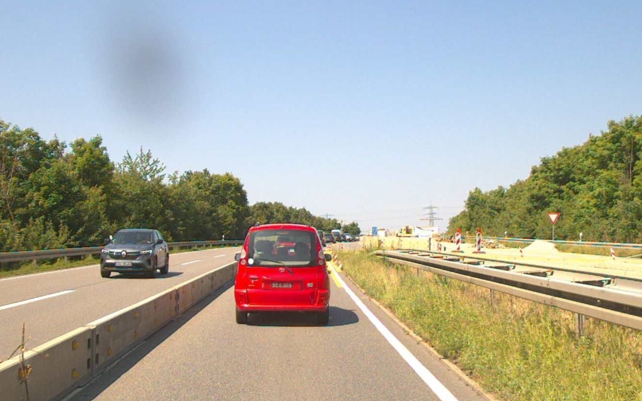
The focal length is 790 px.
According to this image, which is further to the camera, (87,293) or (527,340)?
(87,293)

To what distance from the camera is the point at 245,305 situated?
12787 mm

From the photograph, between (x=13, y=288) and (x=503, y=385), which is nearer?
(x=503, y=385)

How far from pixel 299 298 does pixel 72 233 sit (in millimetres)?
34740

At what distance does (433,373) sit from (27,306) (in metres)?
10.1

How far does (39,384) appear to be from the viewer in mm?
6337

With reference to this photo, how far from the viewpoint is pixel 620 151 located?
72.3 meters

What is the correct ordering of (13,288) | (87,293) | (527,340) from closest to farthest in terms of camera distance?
(527,340)
(87,293)
(13,288)

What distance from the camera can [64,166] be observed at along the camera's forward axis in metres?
46.1

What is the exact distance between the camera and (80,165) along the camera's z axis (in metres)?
54.5

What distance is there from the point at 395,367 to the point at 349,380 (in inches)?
42.1

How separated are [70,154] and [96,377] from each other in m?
52.0

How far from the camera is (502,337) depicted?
917 centimetres

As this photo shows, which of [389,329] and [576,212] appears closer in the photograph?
[389,329]

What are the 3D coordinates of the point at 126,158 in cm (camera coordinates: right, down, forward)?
(-1566, -320, 6278)

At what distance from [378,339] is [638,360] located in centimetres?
478

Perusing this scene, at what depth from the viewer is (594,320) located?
8.69m

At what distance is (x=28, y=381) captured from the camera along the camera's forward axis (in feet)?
19.5

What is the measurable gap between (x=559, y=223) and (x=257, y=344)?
65.4 m

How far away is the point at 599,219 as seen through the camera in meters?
64.1

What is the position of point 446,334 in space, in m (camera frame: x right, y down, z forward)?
(1.53, 1.57, 9.65)

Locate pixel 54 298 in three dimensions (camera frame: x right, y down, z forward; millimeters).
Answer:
(-6153, 2161, 17879)

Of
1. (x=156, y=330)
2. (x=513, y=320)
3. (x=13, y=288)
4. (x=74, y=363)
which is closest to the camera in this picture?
(x=74, y=363)
